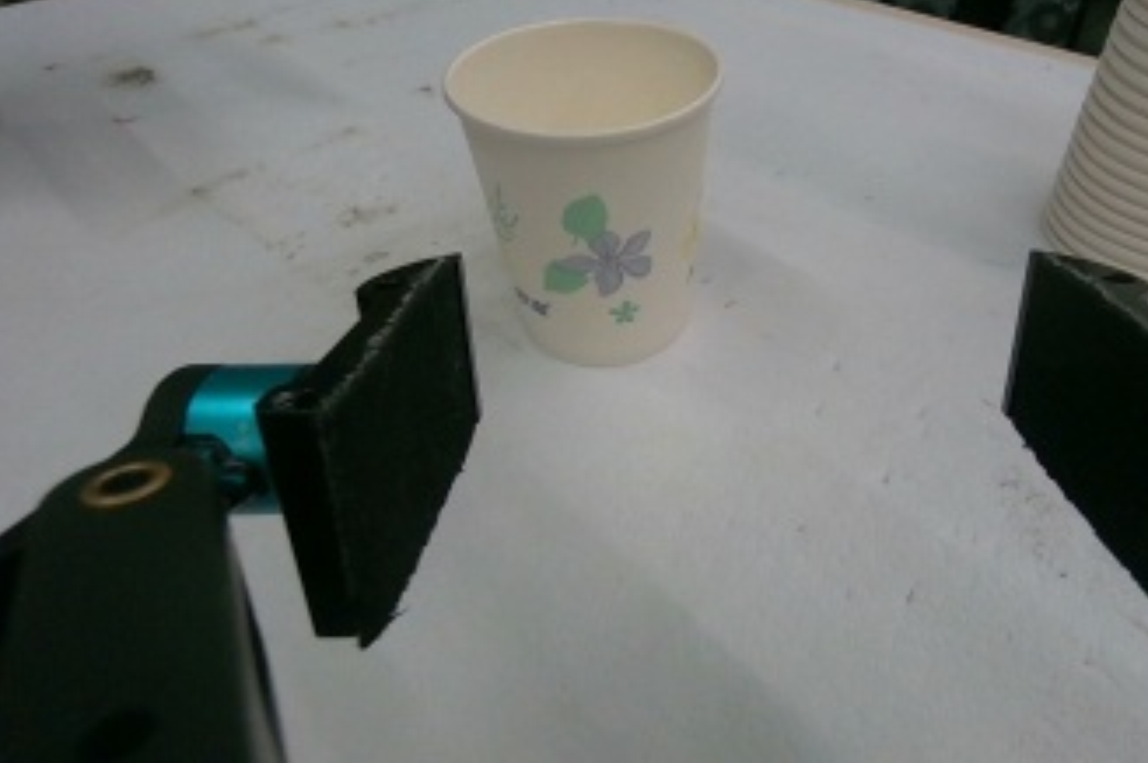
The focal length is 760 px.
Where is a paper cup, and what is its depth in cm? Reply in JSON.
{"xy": [575, 96], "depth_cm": 22.4}
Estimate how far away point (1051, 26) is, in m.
1.535
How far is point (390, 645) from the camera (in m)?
0.163
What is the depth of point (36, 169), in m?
0.318
